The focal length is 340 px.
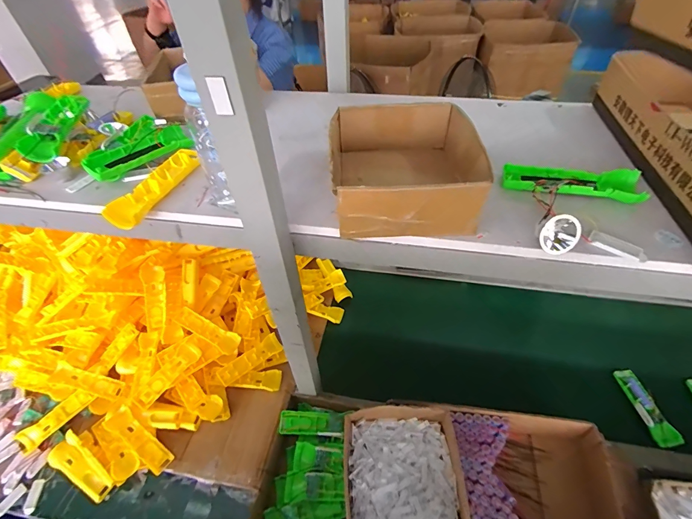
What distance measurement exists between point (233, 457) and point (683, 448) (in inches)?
38.17

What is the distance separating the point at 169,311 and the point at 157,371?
0.141 meters

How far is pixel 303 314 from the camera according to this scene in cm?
53.1

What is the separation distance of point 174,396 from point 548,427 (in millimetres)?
845

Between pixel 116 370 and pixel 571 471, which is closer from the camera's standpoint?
pixel 571 471

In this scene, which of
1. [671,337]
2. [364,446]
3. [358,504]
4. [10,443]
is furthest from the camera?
[671,337]

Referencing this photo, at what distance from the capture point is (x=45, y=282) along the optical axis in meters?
0.906

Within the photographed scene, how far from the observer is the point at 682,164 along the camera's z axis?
0.403 meters

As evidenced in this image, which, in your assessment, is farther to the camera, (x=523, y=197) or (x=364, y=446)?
(x=364, y=446)

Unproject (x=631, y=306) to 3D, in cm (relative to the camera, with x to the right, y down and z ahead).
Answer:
(79.3, 13.1, 95.5)

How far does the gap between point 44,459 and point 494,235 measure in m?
1.030

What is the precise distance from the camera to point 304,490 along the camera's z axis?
655 millimetres

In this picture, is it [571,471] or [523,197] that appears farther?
[571,471]

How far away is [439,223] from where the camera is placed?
39.9 centimetres

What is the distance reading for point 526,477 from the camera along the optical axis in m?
0.695

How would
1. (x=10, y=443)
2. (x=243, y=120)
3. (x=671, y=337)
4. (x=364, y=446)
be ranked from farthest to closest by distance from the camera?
(x=671, y=337)
(x=10, y=443)
(x=364, y=446)
(x=243, y=120)

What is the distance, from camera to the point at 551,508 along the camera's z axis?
0.662m

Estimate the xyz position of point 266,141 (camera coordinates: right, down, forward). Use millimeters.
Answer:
(-77, -114, 334)

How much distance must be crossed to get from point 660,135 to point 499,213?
0.232m

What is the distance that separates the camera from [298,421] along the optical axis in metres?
0.707

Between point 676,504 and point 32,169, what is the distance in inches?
49.69

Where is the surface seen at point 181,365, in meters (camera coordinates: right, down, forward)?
(-0.380, 0.244, 0.797)

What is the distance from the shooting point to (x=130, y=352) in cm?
84.2
